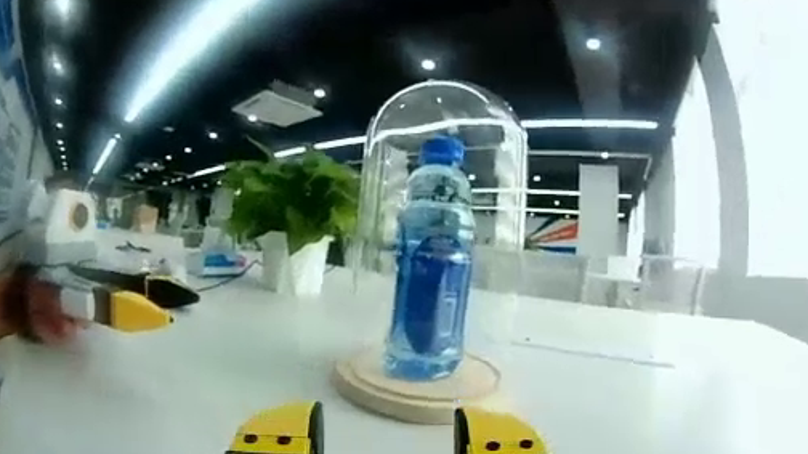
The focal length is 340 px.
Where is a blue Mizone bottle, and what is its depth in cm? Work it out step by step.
Pixel: (435, 220)
Endpoints: (398, 255), (470, 262)
Apparent size = √((470 - 398)² + (262 - 255)²) = 72 px
True size ≈ 6.1 cm
Distance = focal length · true size / apparent size = 340 · 6.1 / 72 = 28.8 cm
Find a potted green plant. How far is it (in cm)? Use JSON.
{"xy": [297, 204], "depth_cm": 63.4}
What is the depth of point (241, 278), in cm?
82.5
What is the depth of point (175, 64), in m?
2.898
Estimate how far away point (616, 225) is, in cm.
430.6
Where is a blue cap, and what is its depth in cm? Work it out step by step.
Pixel: (443, 151)
Endpoints: (422, 149), (464, 149)
Apparent size = 464 - 422 = 42 px
True size ≈ 3.7 cm
Distance = focal length · true size / apparent size = 340 · 3.7 / 42 = 30.0 cm
